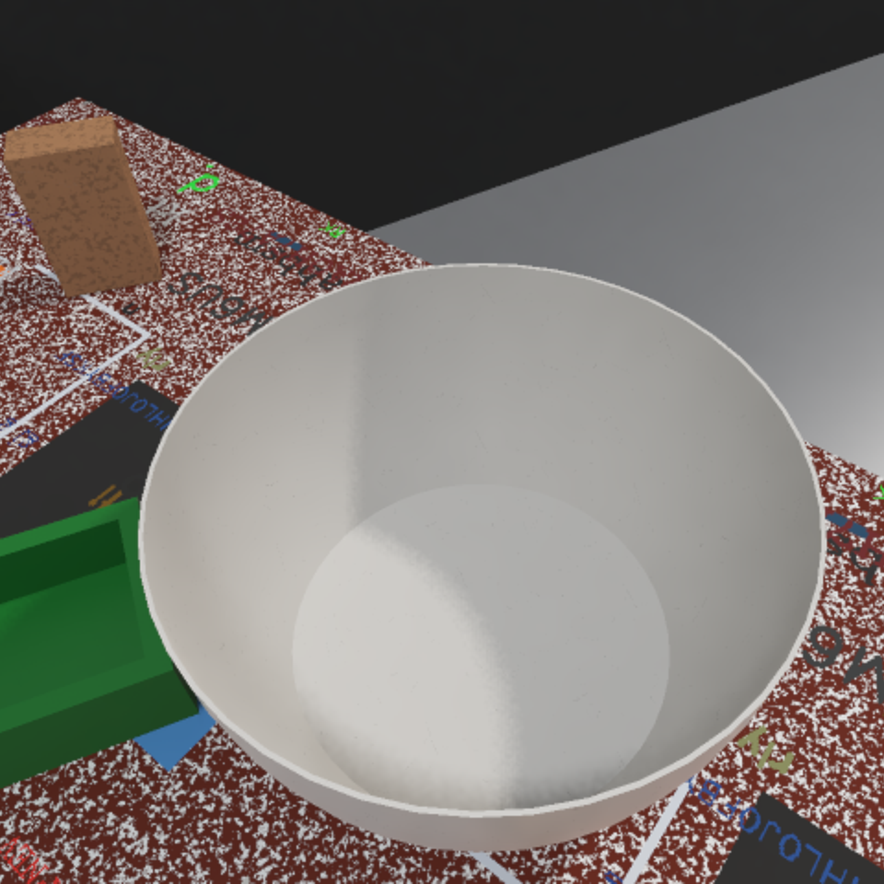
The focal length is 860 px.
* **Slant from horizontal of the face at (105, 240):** 90°
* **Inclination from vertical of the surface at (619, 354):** 8°
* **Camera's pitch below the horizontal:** 49°
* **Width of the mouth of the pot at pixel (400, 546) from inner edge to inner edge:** 6 inches
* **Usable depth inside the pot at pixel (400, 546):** 3 inches
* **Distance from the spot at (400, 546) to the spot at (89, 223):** 8 inches
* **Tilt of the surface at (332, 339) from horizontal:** 84°
